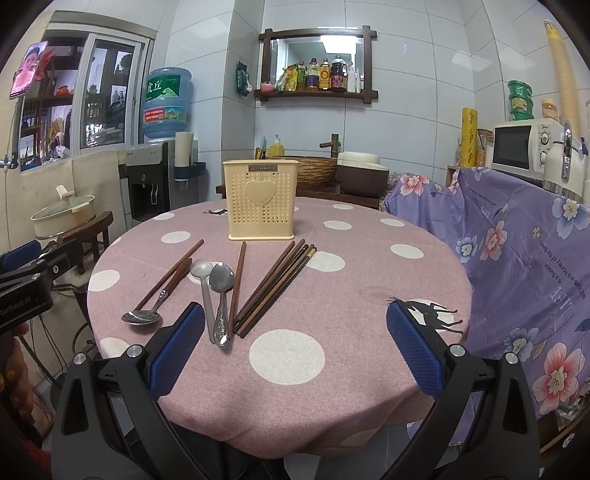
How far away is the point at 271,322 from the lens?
0.23m

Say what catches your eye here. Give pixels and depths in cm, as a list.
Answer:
- wood-handled spoon (174, 278): 28.6 cm
- holder (261, 199): 41.8 cm
- pink dotted table (369, 281): 31.8 cm

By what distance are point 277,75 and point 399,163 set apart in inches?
38.33

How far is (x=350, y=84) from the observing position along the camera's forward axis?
1.06 m

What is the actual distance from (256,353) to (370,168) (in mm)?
829

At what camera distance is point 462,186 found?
0.93m

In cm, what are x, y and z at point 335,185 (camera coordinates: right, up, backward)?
(20.6, 27.2, -113.2)

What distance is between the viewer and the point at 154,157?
85.8 centimetres

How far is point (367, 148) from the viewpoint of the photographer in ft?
4.13

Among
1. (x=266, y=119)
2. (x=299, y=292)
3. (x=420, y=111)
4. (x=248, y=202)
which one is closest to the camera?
(x=299, y=292)

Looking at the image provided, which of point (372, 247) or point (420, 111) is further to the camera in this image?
point (420, 111)

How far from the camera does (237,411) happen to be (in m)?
0.13

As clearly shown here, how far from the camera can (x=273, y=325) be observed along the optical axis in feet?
0.76

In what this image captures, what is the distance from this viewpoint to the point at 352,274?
0.34m

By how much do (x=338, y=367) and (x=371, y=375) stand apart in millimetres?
32

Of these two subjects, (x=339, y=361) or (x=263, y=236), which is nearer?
(x=339, y=361)

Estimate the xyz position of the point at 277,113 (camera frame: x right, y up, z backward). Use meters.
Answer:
(-0.118, 0.807, -1.306)

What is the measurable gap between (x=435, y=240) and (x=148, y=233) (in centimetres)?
69.1
